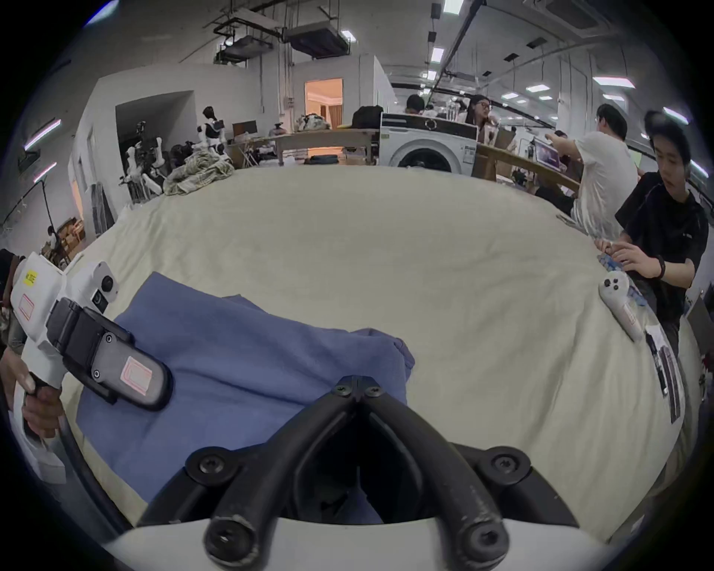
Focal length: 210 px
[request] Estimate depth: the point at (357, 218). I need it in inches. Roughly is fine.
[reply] ~13 inches
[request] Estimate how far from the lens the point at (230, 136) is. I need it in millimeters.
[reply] ~3651 millimeters
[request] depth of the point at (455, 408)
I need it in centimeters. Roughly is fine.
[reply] ~12 centimeters
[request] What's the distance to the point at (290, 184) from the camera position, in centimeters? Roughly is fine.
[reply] ~54 centimeters
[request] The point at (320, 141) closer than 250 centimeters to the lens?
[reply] Yes
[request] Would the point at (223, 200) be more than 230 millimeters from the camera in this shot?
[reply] Yes
